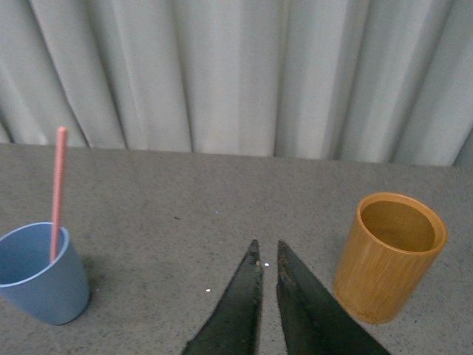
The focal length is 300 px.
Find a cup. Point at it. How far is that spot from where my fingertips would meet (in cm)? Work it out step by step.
Where the fingertips would meet: at (259, 247), depth ≈ 10.0 cm
Cup: at (52, 291), depth ≈ 29.4 cm
Ahead = object depth − fingertip depth = 29.4 − 10.0 = 19.4 cm
Right of the fingertips ≈ -19.4 cm
Down from the fingertips ≈ 8.9 cm
Straight-line distance = √(ahead² + right² + down²) = √(19.4² + (-19.4)² + 8.9²) = 28.8 cm
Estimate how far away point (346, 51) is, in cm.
47.7
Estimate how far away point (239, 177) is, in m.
0.547
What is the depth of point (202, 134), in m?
0.605
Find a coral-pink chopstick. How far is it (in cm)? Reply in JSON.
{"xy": [61, 144], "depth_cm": 28.2}
